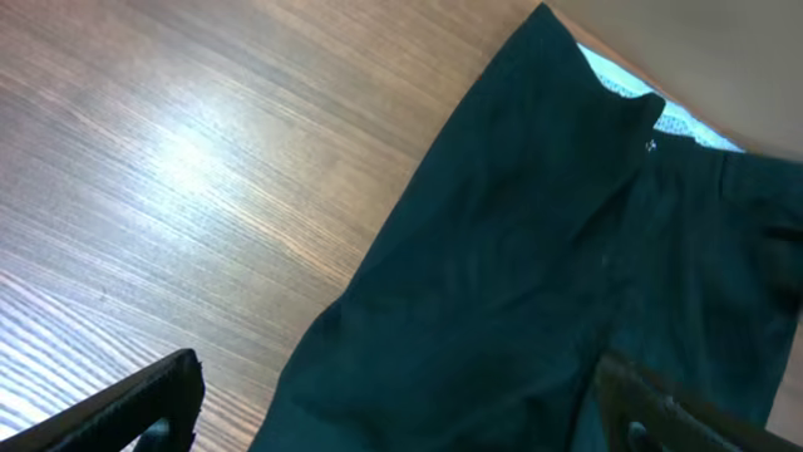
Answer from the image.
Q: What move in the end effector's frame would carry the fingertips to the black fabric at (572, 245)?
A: 6.8 inches to the right / 5.0 inches down / 11.5 inches forward
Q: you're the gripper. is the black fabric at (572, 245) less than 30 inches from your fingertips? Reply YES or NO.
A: YES
